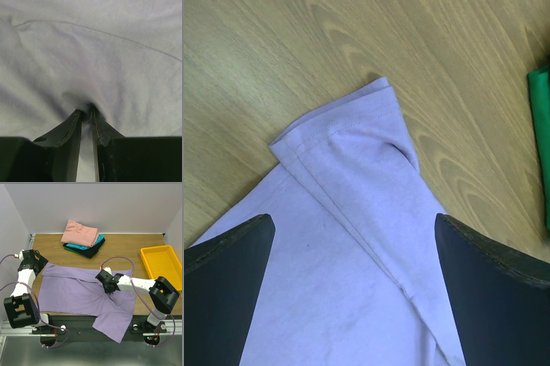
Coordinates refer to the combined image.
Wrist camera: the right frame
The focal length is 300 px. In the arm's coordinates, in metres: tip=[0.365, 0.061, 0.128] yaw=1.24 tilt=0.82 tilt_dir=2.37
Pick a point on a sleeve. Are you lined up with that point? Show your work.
Sleeve: pixel (355, 161)
Where the gripper would land, going straight down: (303, 186)
Error right in the image ≈ 0.047 m
Error up in the image ≈ 0.020 m
Image right, in the arm's axes = (cos(yaw), sin(yaw)) = (cos(1.24), sin(1.24)) = (0.325, 0.946)
Image up, in the arm's axes = (-sin(yaw), cos(yaw)) = (-0.946, 0.325)
Move = error right × image right + error up × image up = 0.047 × (0.325, 0.946) + 0.020 × (-0.946, 0.325) = (-0.004, 0.051) m
New position = tip + move = (0.365, 0.061) + (-0.004, 0.051) = (0.361, 0.112) m
Length of the move = √((-0.004)² + 0.051²) = 0.051 m
Lined up (within 0.02 m)? 0.051 ≥ 0.02, so no
